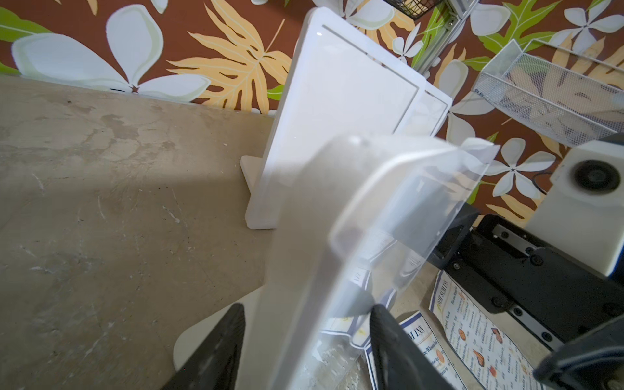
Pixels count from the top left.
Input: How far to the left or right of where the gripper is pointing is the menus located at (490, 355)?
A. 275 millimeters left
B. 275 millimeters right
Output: B. 275 millimeters right
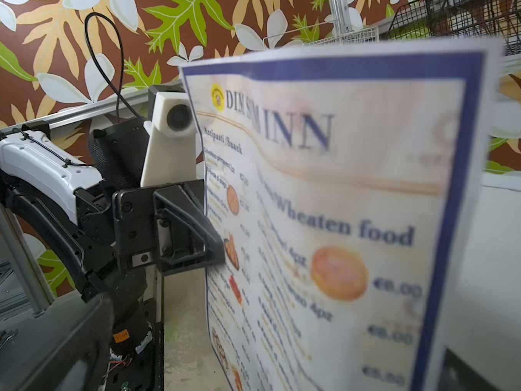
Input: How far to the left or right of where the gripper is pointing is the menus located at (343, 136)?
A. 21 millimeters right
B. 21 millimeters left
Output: A. 21 millimeters right
